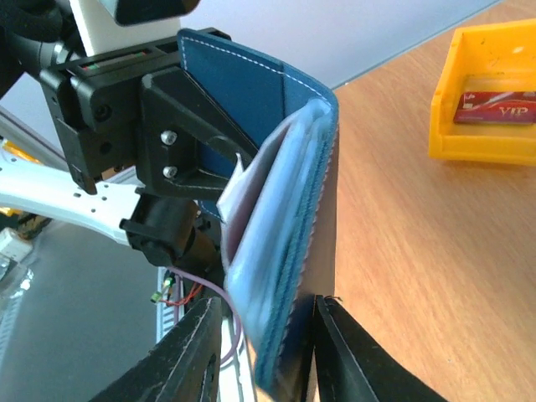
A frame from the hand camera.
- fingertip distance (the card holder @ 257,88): 8.1 cm.
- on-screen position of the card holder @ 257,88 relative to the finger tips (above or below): Above.
